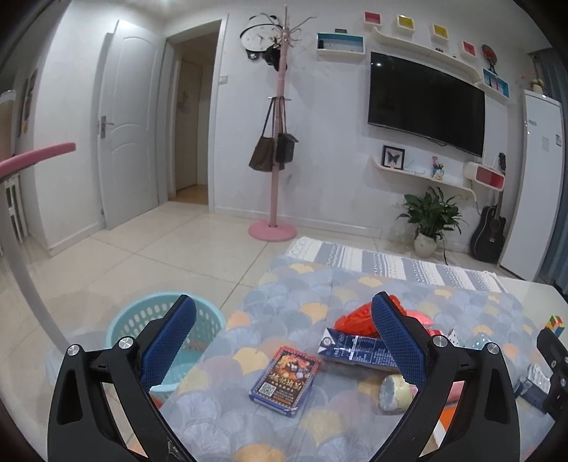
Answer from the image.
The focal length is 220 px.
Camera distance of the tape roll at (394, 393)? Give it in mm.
It's roughly 174mm from the lens.
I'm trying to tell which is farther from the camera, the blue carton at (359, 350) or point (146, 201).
Point (146, 201) is more distant.
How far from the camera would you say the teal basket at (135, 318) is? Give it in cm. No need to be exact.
Somewhere near 40cm.
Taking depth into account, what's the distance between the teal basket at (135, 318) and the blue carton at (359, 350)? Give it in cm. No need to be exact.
approx 48cm
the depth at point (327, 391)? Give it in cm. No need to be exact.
22cm, roughly.
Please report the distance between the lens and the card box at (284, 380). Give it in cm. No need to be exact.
Its depth is about 22cm.
